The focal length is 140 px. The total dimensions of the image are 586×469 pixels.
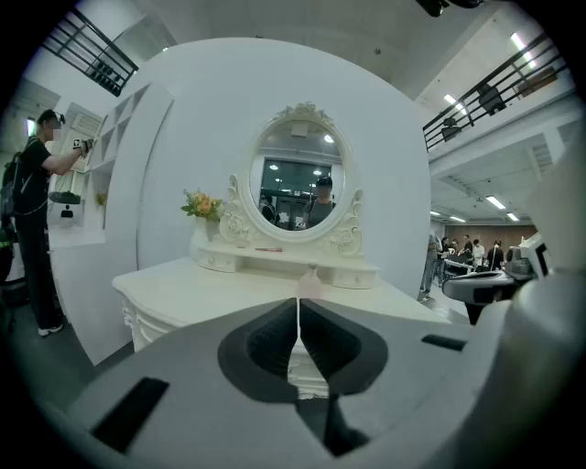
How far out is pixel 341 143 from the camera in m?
0.575

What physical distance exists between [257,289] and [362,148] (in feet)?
2.621

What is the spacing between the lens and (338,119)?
0.604 m

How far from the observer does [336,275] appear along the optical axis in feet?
1.608

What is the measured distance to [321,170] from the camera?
2.075 feet

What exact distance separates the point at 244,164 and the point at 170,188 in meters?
0.501

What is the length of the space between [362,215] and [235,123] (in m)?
0.836

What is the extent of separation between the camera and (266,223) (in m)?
0.597

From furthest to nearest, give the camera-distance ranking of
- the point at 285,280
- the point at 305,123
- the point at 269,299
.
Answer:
the point at 305,123, the point at 285,280, the point at 269,299

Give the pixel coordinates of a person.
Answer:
[33, 220]

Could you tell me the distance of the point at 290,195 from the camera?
0.645 m

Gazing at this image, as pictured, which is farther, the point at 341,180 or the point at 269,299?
the point at 341,180

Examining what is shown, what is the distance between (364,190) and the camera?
0.622 m

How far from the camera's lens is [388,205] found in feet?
2.051

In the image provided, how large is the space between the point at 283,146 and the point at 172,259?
2.899ft

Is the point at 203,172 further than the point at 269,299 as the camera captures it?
Yes

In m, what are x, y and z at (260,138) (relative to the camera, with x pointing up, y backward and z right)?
(0.455, -0.586, -0.164)

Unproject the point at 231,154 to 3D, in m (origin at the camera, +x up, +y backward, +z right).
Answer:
(0.400, -0.616, -0.323)
